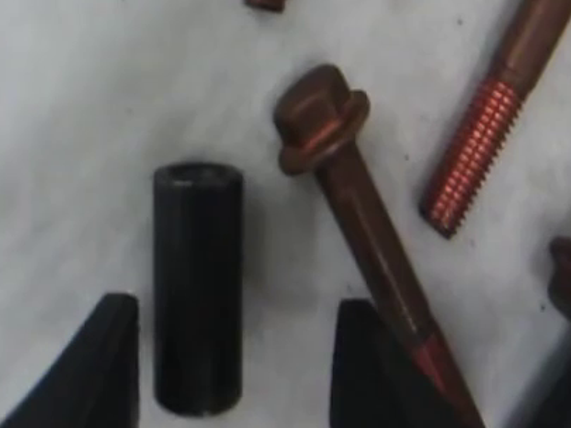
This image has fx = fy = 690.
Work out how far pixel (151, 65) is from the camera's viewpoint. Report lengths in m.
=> 0.120
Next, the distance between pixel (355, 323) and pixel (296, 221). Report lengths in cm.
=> 3.1
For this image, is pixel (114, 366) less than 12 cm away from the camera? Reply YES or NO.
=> YES
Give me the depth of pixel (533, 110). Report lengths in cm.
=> 14.4
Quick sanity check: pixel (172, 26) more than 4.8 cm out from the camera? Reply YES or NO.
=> YES
